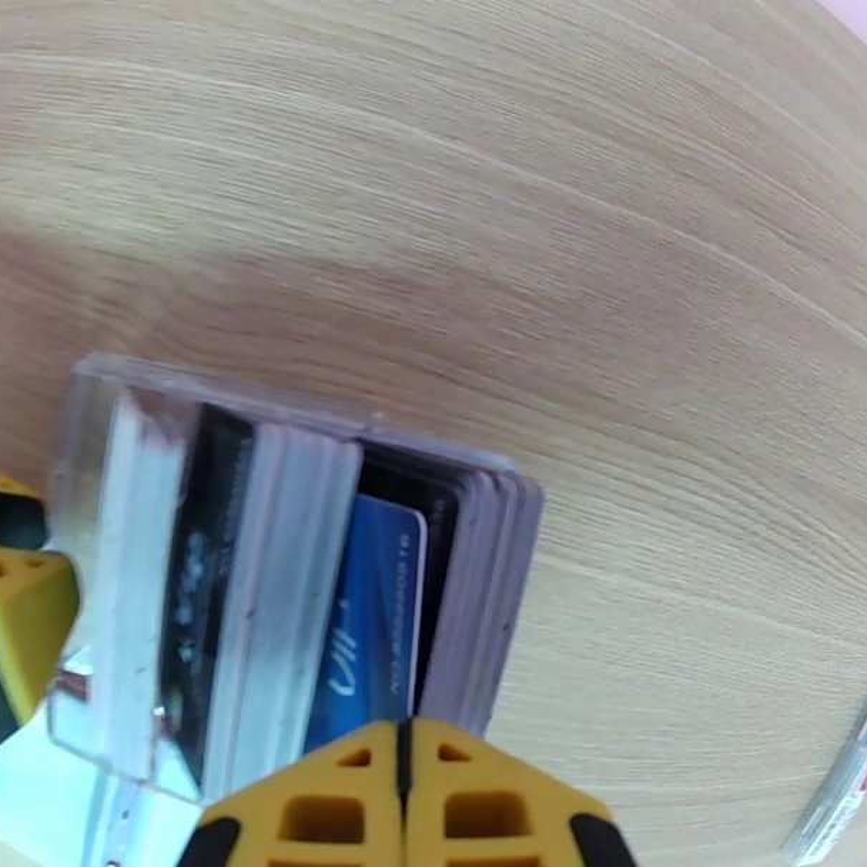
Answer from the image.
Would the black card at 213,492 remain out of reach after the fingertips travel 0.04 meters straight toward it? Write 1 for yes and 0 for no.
1
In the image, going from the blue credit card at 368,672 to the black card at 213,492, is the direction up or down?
up
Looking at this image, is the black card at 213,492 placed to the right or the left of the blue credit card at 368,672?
left
